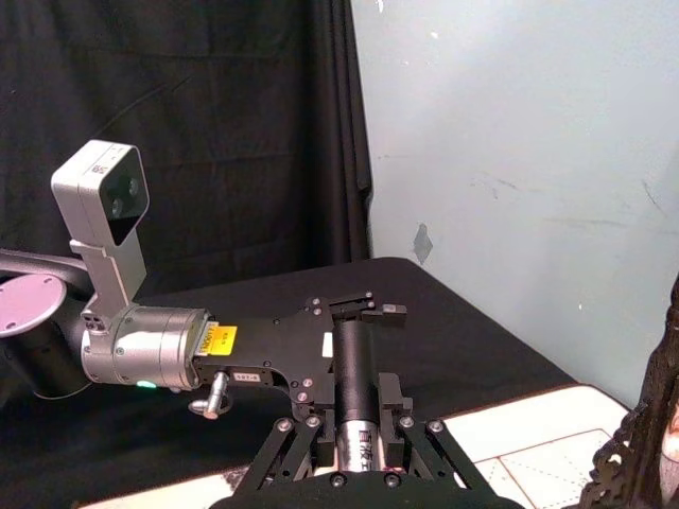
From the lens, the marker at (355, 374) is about 6.0 inches away.
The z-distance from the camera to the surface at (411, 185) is 29.8 inches.
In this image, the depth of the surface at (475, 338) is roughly 20.5 inches.
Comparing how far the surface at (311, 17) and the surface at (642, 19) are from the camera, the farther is the surface at (311, 17).
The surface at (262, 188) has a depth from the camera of 36.0 inches.
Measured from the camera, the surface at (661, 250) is 13.4 inches away.
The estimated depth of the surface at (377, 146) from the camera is 34.7 inches.
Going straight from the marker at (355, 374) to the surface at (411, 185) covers 25.2 inches.
